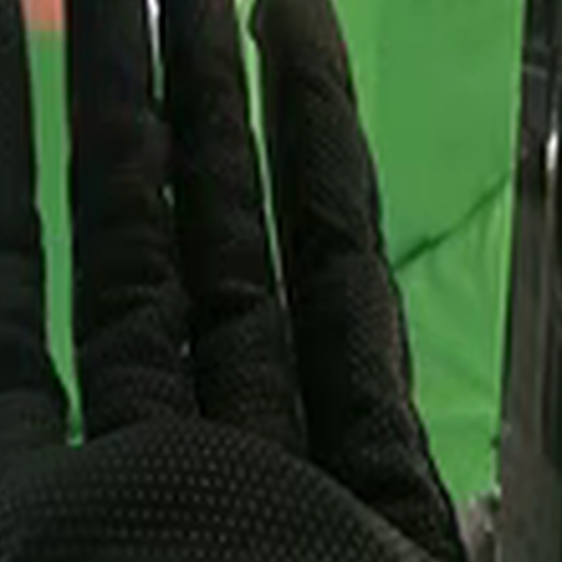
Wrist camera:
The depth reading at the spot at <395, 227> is 1.44 metres.
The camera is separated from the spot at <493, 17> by 1.49 metres.
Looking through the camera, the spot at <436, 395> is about 1.47 metres away.
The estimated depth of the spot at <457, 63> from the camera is 1.47 metres.
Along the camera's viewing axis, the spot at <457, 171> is 1.47 metres out.
